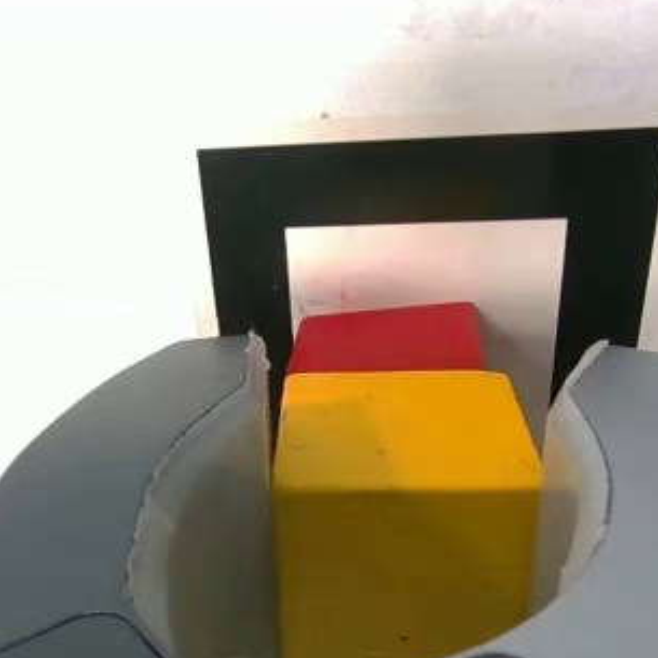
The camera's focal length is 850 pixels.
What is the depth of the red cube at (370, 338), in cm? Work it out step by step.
Real span ≈ 4.0 cm
Edge pixels: (295, 340), (481, 336)
Span in the image = √((481 − 295)² + (340 − 336)²) = 186 px
Distance from the camera = focal length × real span / span in the image = 850 × 4.0 / 186 = 18.3 cm
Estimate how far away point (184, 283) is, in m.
0.20
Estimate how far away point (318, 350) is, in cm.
18.1
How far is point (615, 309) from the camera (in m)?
0.19
